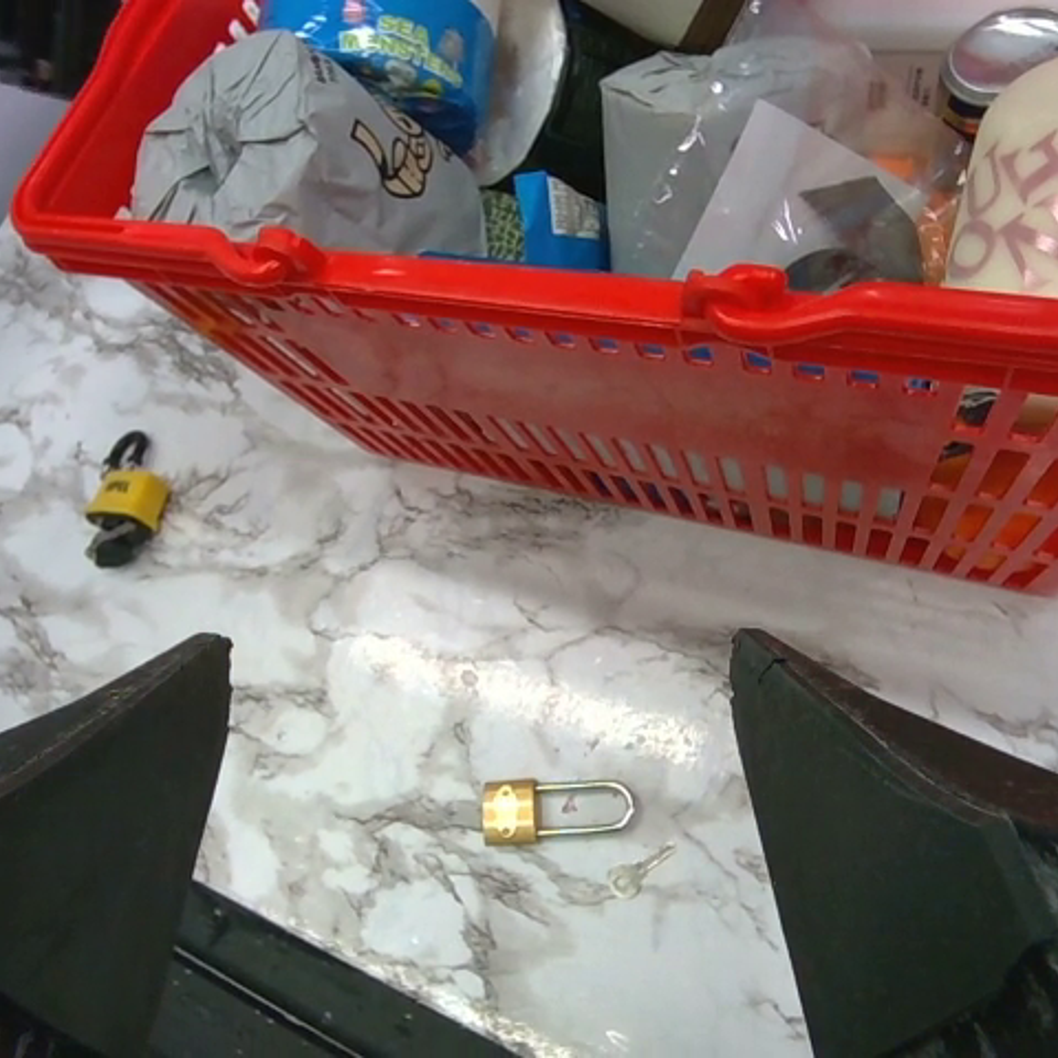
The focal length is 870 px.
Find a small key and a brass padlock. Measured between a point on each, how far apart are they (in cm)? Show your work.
Small key: at (627, 880), depth ≈ 39.5 cm
Brass padlock: at (514, 799), depth ≈ 41.5 cm
Difference across the image ≈ 6.0 cm
Depth difference = 41.5 - 39.5 = 2.0 cm
Straight-line distance = sqrt(difference across the image^2 + depth difference^2) = sqrt(6.0^2 + 2.0^2) = 6.3 cm
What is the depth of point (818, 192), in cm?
32.9
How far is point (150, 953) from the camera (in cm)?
11.4
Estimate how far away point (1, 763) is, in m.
0.089
